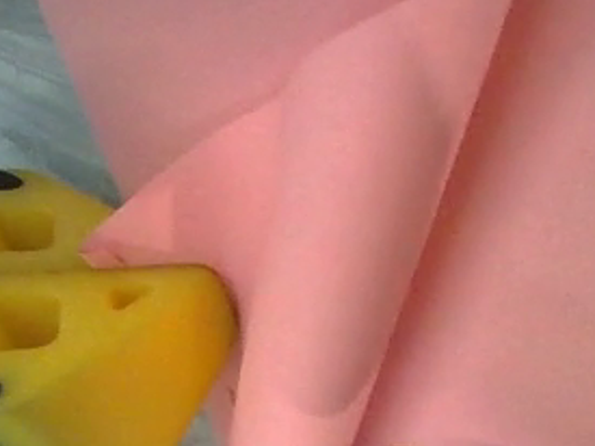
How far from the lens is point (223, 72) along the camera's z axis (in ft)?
0.385

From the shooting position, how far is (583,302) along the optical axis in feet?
0.288

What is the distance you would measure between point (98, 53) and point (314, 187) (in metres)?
0.060

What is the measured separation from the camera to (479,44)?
0.273 ft

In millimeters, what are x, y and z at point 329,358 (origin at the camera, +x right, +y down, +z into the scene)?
(4, 16, 103)

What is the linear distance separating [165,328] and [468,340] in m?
0.042

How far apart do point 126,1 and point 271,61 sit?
0.103ft

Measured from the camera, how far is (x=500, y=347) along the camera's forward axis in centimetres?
9.8

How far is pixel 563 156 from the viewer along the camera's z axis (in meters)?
0.084

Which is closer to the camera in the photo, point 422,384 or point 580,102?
point 580,102

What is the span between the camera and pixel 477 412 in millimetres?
104

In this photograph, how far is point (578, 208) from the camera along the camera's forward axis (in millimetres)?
84

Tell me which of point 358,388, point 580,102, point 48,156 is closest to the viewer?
point 580,102

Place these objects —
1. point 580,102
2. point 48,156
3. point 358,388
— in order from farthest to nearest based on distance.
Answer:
point 48,156 → point 358,388 → point 580,102

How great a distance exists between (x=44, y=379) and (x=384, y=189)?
48mm

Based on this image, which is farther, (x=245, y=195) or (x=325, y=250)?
(x=245, y=195)

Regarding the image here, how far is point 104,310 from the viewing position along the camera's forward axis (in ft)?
0.380

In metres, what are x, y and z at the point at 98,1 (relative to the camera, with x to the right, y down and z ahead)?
(-0.031, -0.035, 0.133)

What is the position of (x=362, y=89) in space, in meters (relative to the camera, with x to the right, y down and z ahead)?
(0.007, -0.014, 0.089)

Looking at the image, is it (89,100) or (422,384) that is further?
(89,100)

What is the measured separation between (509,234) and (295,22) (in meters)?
0.038

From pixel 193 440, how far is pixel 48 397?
5.8cm

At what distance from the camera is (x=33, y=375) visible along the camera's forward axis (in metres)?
0.106
